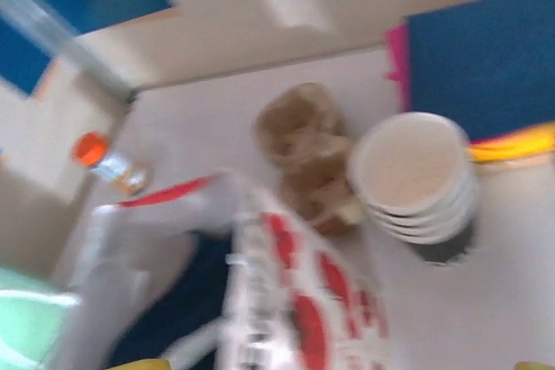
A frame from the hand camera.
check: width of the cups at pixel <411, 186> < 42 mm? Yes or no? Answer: No
